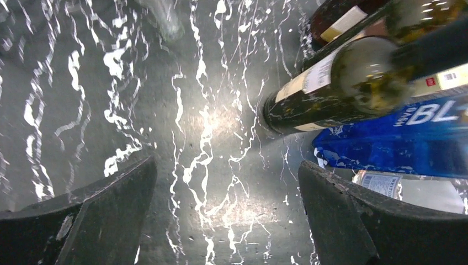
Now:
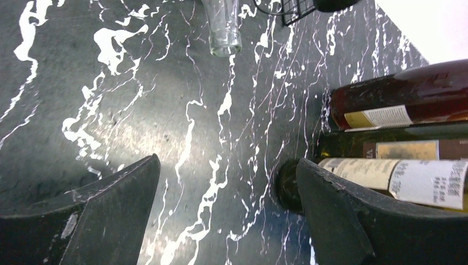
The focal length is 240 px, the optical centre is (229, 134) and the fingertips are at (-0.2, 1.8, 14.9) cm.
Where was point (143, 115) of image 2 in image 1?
[145, 96]
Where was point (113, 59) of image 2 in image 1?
[118, 70]
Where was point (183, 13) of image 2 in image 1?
[150, 20]
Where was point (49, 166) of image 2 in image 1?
[106, 138]
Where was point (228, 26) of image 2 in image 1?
[167, 19]
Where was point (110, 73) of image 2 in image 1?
[119, 79]
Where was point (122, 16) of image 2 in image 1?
[114, 41]
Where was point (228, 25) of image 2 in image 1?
[167, 19]
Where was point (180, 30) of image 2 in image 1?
[152, 33]
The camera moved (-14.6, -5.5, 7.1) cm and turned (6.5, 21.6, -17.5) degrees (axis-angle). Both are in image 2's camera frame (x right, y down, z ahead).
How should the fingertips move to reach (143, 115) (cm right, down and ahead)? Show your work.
In image 1: (145, 96)
Lens distortion: small
Corrected for the turn = (145, 96) rotated by (-6.5, -21.6, 17.5) degrees = (42, 74)
Shift in x = 42 − 143 = -101 px
Pixels from centre = 42 − 229 = -187 px
Depth = (focal length × move right − pixels from centre × move ahead) ÷ shift = (240 × (-14.6) − (-187) × 7.1) ÷ (-101) = (-3504 − (-1327.7)) ÷ (-101) = -2176.3 ÷ (-101) = 21.5 cm
Right of the camera = (x − centre x) × depth ÷ focal length = (143 − 229) × 21.5 ÷ 240 = -7.7 cm
Down from the camera = (y − centre y) × depth ÷ focal length = (115 − 134) × 21.5 ÷ 240 = -1.7 cm
From the fingertips = (right, down, depth) − fingertips = (-7.7, -1.7, 21.5) − (-0.2, 1.8, 14.9) = (-7.5, -3.5, 6.6) cm
If I closed now, would that point be between the fingertips? no
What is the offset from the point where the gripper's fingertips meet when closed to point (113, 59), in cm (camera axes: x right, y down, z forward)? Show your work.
In image 1: (118, 70)
Lens distortion: small
Corrected for the turn = (118, 70) rotated by (-6.5, -21.6, 17.5) degrees = (17, 31)
Shift in x = 17 − 113 = -96 px
Pixels from centre = 17 − 229 = -212 px
Depth = (focal length × move right − pixels from centre × move ahead) ÷ shift = (240 × (-14.6) − (-212) × 7.1) ÷ (-96) = (-3504 − (-1505.2)) ÷ (-96) = -1998.8 ÷ (-96) = 20.8 cm
Right of the camera = (x − centre x) × depth ÷ focal length = (113 − 229) × 20.8 ÷ 240 = -10.1 cm
Down from the camera = (y − centre y) × depth ÷ focal length = (59 − 134) × 20.8 ÷ 240 = -6.5 cm
From the fingertips = (right, down, depth) − fingertips = (-10.1, -6.5, 20.8) − (-0.2, 1.8, 14.9) = (-9.9, -8.3, 5.9) cm
If I closed now, would that point be between the fingertips? no
